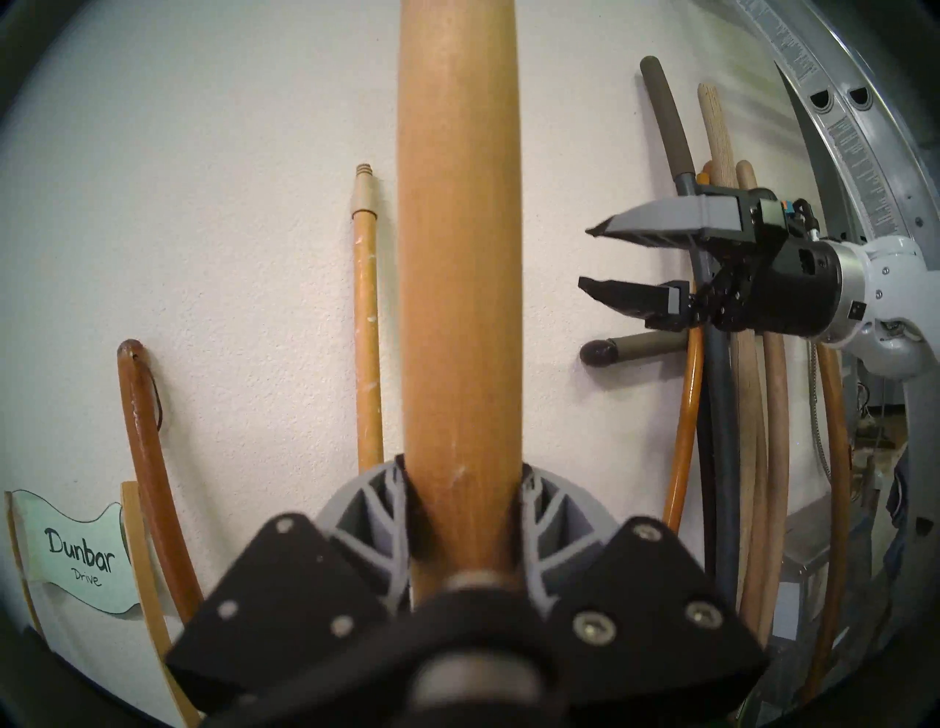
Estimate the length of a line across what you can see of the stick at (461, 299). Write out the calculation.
Real size ≈ 3.3 cm
Edge pixels: (400, 300), (521, 299)
Apparent size = √((521 - 400)² + (300 - 299)²) = 121 px
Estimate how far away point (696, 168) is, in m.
0.537
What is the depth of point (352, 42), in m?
0.404
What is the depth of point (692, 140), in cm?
54.3
